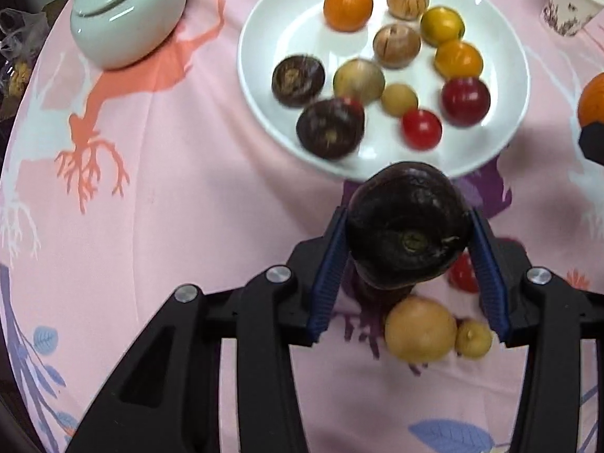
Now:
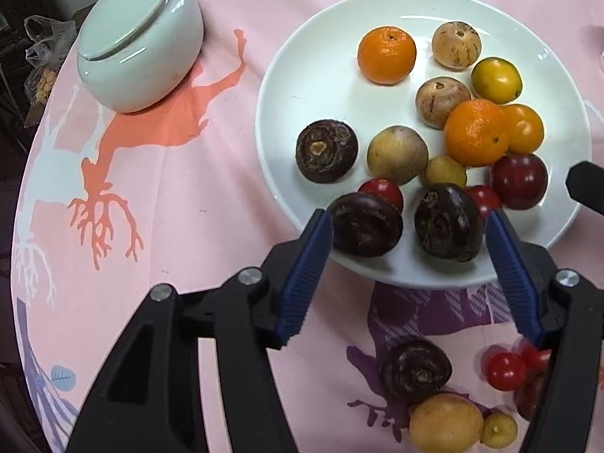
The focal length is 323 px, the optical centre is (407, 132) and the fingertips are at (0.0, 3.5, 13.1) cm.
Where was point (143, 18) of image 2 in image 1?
out of view
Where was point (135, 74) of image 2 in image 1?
[126, 27]
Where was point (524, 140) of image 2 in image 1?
[465, 68]
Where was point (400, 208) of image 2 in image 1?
[362, 120]
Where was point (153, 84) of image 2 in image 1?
[144, 35]
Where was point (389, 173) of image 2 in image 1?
[352, 92]
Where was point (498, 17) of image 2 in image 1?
out of view
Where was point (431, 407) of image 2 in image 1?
[404, 308]
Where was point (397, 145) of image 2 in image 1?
[358, 71]
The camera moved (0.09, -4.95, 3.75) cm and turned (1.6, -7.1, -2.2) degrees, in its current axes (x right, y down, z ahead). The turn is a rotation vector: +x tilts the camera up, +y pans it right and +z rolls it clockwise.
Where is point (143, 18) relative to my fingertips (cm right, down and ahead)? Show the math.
Same point in image 1: out of view, so can't triangulate
Estimated depth ~ 17.4 cm
Right of the camera ~ -20.4 cm
Down from the camera ~ -8.8 cm
Offset = (right, down, depth) - fingertips = (-20.4, -8.8, 17.4) - (0.0, 3.5, 13.1) = (-20.4, -12.3, 4.3) cm
Would closing now pinch that exact spot? no
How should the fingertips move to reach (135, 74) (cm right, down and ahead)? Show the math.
Same point in image 1: (126, 27)
Lens distortion: too large to triangulate
Estimated depth ~ 18.6 cm
Right of the camera ~ -21.7 cm
Down from the camera ~ -4.7 cm
Offset = (right, down, depth) - fingertips = (-21.7, -4.7, 18.6) - (0.0, 3.5, 13.1) = (-21.7, -8.2, 5.5) cm
Would closing now pinch that exact spot? no
